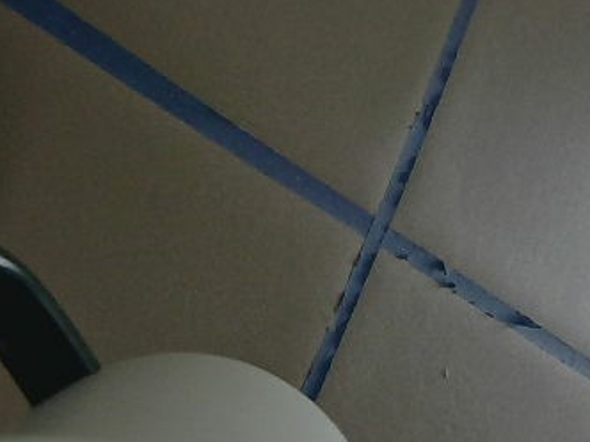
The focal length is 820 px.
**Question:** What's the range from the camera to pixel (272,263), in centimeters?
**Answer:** 32.6 cm

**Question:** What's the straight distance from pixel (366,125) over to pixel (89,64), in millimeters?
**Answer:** 126 mm

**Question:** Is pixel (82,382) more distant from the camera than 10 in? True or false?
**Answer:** false

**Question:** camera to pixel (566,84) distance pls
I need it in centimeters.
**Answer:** 43.1 cm

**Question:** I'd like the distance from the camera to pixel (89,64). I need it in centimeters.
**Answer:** 26.7 cm

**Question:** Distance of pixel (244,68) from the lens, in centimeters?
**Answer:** 30.4 cm

